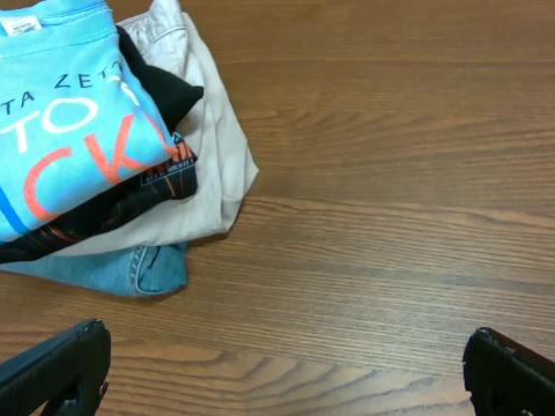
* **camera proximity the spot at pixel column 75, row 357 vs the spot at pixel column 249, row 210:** The spot at pixel column 75, row 357
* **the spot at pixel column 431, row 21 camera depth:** 19.8 inches
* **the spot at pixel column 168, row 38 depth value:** 15.6 inches
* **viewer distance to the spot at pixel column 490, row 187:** 14.9 inches
